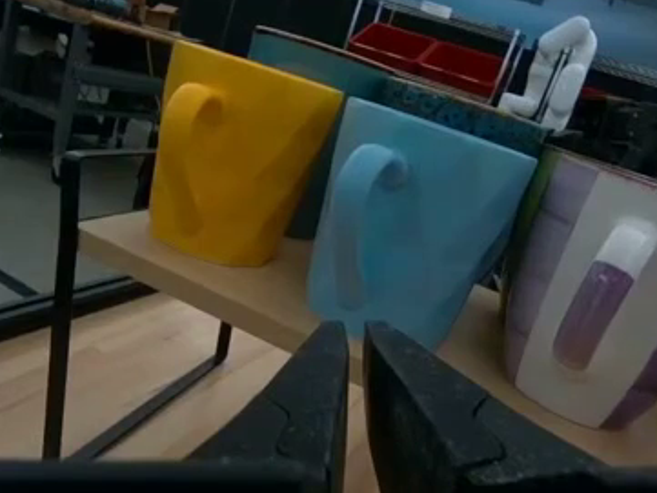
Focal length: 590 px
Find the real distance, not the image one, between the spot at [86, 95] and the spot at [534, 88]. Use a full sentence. From the spot at [86, 95] to the spot at [534, 88] it is 2.92 m.
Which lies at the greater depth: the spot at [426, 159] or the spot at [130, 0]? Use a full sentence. Ranking the spot at [426, 159] and the spot at [130, 0] by depth, the farther comes out as the spot at [130, 0].
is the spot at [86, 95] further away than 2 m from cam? yes
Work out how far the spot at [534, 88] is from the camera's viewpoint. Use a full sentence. Measured from the camera, the spot at [534, 88] is 2.59 m away.
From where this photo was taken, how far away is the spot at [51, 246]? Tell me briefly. The spot at [51, 246] sits 2.72 m from the camera.
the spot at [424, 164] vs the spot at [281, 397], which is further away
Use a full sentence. In terms of distance to the camera, between the spot at [424, 164] and the spot at [281, 397] the larger belongs to the spot at [424, 164].
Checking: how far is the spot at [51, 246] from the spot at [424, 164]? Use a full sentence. Going straight from the spot at [51, 246] to the spot at [424, 164] covers 2.82 m.
